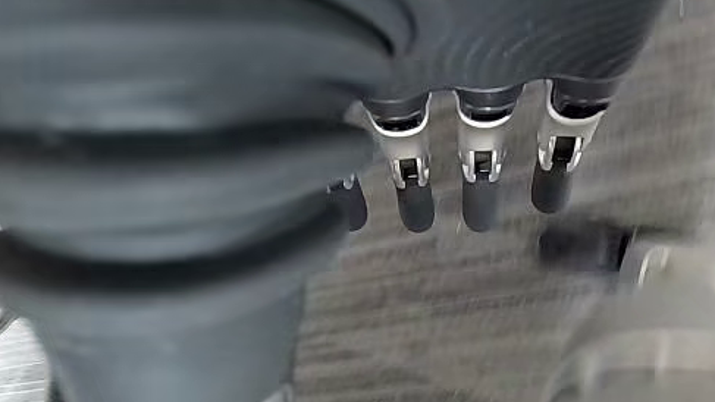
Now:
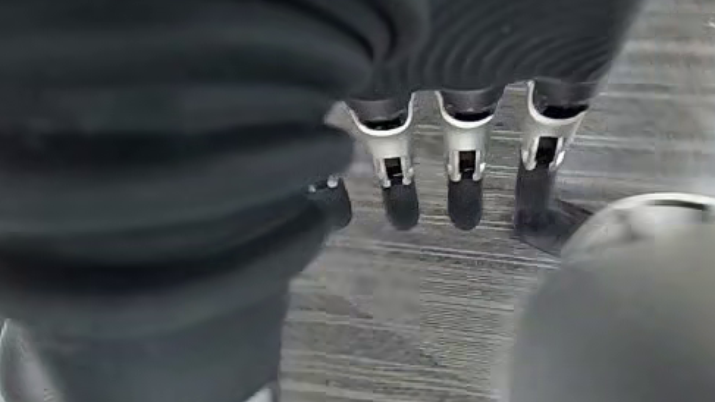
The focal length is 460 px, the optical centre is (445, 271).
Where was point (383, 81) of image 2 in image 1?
on the gripper
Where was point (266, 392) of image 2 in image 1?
on the gripper
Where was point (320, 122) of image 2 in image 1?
on the gripper
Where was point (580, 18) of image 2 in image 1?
on the gripper
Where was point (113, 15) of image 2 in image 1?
on the gripper
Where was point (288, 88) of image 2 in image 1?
on the gripper
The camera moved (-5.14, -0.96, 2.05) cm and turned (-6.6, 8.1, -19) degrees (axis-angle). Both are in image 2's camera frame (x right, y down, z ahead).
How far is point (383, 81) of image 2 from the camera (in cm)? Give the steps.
In image 1: it moves with the camera, so can't triangulate
Depth by eye ~ 9.6 cm
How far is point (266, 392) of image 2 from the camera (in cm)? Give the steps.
In image 1: it moves with the camera, so can't triangulate
Depth by eye ~ 8.0 cm
